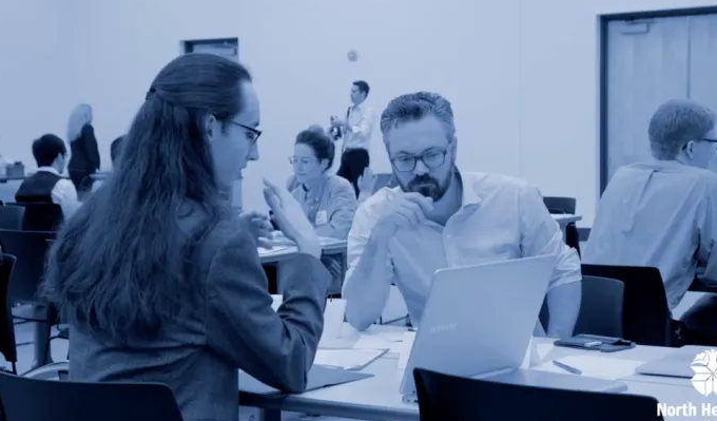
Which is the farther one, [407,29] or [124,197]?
[407,29]

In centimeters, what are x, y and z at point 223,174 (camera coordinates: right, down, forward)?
(-25, -7, 205)

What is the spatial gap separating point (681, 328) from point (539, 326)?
125 cm

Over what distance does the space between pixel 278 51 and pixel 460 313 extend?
31.5 ft

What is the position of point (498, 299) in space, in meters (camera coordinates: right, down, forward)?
(0.26, 0.17, 2.05)

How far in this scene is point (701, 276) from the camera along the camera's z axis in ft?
13.5

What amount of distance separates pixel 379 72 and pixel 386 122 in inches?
307

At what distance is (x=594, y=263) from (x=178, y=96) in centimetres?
260

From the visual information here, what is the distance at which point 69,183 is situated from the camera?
7001 millimetres

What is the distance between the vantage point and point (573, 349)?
2550mm

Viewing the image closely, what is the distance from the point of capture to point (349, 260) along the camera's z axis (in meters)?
3.14

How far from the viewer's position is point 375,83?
10.7 m

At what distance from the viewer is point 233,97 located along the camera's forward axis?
6.65 ft

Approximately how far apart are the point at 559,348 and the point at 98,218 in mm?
1157

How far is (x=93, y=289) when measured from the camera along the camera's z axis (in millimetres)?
1897

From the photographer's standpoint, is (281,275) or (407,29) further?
(407,29)

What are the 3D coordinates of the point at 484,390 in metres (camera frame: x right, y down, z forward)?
(0.20, 0.29, 1.74)

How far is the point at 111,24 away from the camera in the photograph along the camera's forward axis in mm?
12575

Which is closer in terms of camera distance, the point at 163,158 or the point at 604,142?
the point at 163,158

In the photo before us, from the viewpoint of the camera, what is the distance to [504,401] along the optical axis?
1.72 m

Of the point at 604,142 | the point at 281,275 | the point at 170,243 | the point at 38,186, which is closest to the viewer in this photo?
the point at 170,243

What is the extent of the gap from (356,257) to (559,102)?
22.6 ft

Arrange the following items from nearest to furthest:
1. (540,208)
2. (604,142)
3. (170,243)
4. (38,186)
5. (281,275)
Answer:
(170,243) → (281,275) → (540,208) → (38,186) → (604,142)
